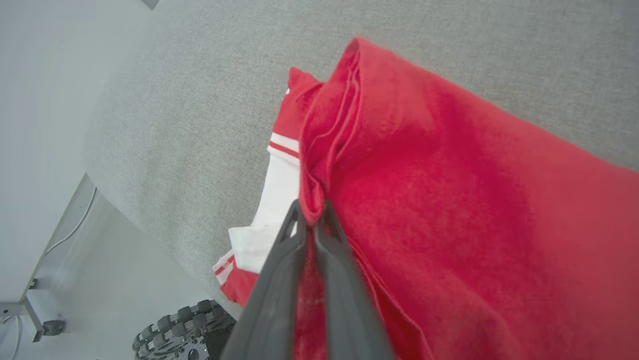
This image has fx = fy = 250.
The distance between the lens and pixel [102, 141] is 0.35m.
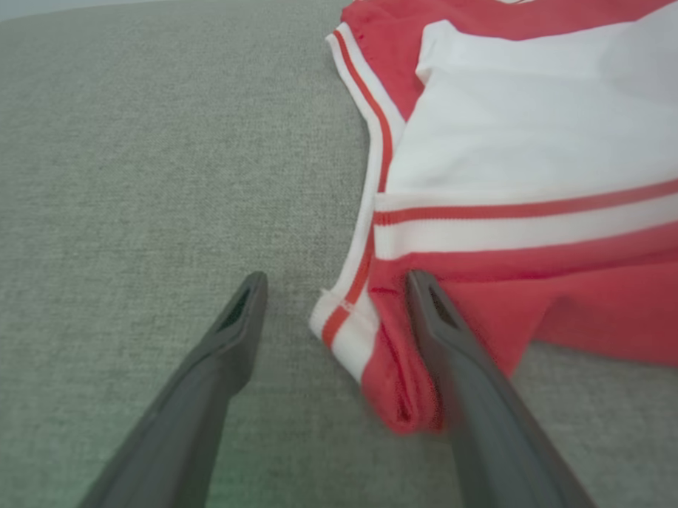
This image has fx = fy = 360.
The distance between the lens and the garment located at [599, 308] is 0.09m.
